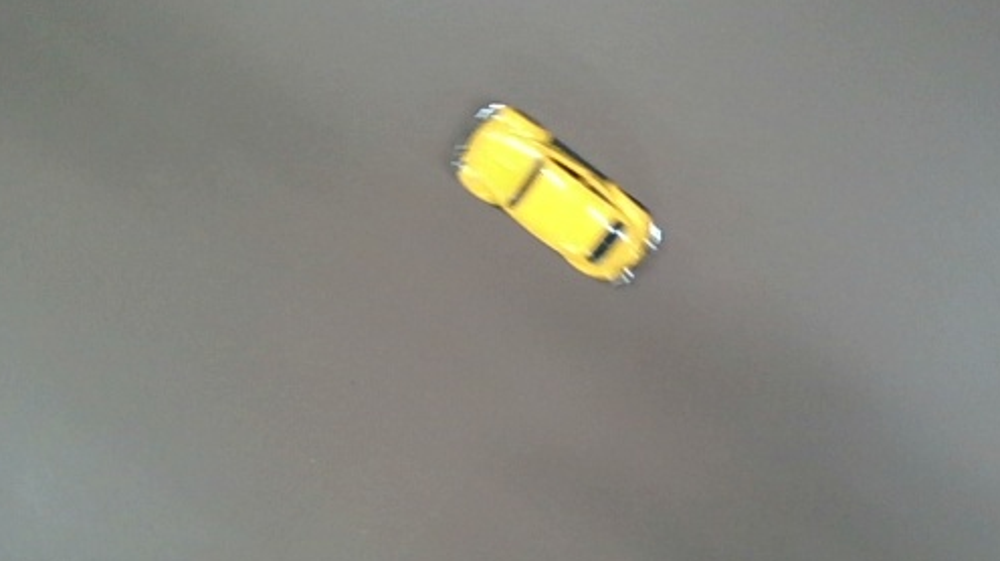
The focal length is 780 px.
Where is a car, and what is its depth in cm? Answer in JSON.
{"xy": [512, 160], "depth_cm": 38.6}
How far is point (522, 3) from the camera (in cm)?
38.7
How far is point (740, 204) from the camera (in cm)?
40.4
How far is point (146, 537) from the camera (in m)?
0.516
